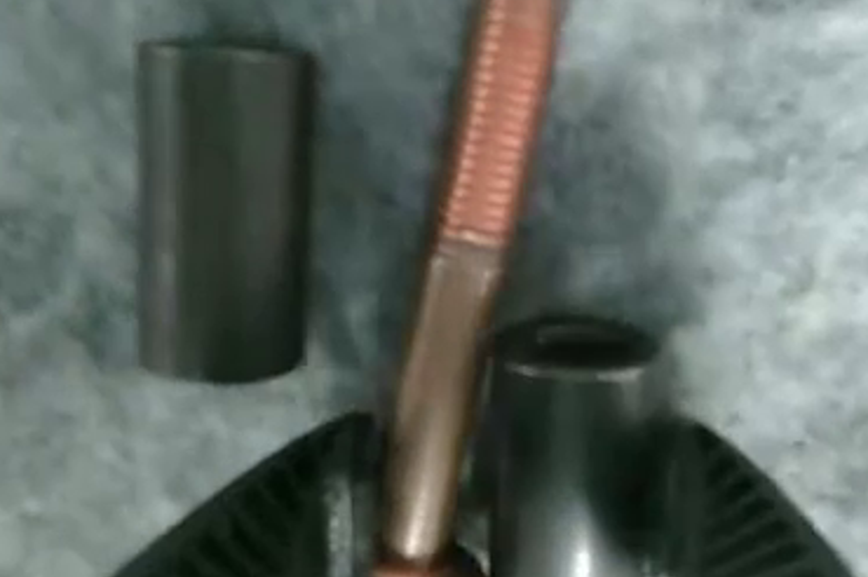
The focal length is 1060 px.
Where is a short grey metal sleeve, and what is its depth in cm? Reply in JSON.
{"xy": [221, 111], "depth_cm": 10.2}
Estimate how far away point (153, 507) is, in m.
0.127
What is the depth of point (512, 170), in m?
0.109
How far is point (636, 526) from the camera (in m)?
0.109
